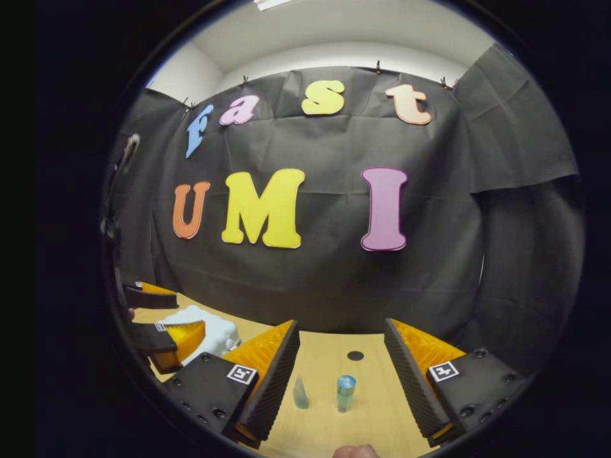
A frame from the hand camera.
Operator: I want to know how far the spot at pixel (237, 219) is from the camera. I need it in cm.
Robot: 81 centimeters
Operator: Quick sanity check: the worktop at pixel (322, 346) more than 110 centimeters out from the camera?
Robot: no
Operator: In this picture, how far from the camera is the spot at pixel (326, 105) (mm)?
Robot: 777 millimeters
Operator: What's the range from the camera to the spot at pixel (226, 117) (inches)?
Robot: 34 inches
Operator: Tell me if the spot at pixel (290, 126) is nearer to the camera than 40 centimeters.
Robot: no
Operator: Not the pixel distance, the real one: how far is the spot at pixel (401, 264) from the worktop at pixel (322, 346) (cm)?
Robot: 46 centimeters
